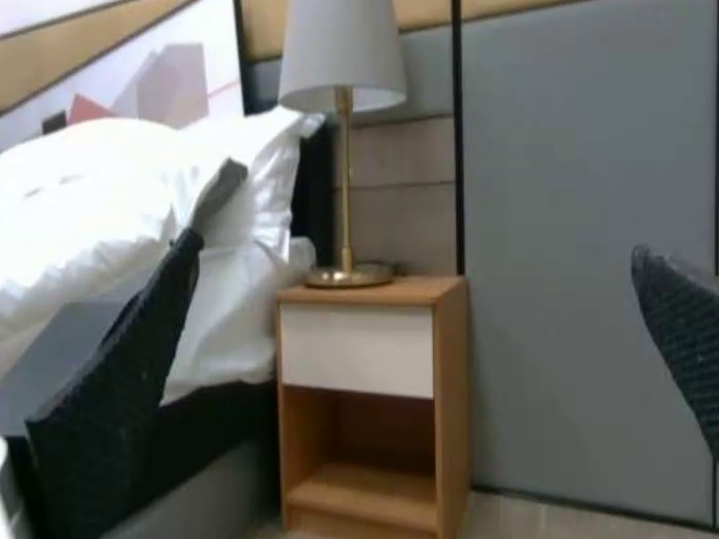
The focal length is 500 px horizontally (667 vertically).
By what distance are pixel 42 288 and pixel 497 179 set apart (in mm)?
958

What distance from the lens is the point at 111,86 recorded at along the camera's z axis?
1707 mm

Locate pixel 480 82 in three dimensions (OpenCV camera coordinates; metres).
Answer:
(0.302, -0.348, 1.234)

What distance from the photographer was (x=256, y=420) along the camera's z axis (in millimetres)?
1207

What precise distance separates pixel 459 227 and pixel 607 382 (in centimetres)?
44.7

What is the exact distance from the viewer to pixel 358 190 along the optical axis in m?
1.383

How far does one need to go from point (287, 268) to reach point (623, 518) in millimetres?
907

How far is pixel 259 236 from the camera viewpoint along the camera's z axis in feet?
3.858

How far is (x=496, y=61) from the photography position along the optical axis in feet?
3.984

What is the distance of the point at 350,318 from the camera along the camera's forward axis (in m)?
1.075

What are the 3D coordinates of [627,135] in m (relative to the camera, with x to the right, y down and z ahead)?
(0.604, -0.227, 1.099)

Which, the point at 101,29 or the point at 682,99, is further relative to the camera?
the point at 101,29

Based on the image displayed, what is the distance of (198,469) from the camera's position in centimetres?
102.2

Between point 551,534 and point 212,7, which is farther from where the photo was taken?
point 212,7

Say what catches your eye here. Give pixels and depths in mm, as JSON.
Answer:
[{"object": "wooden nightstand", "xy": [357, 349], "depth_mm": 1072}, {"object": "lamp", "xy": [344, 31], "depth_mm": 1110}]

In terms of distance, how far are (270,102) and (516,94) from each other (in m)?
0.722

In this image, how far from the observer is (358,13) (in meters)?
1.118
